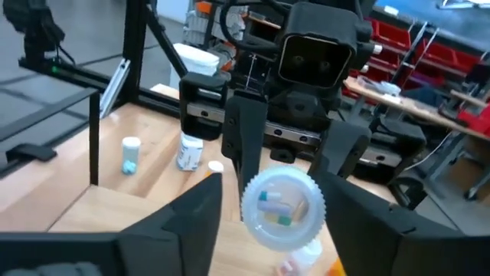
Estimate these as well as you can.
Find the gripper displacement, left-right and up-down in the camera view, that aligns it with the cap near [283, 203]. Right: 0.4 cm and down: 0.0 cm
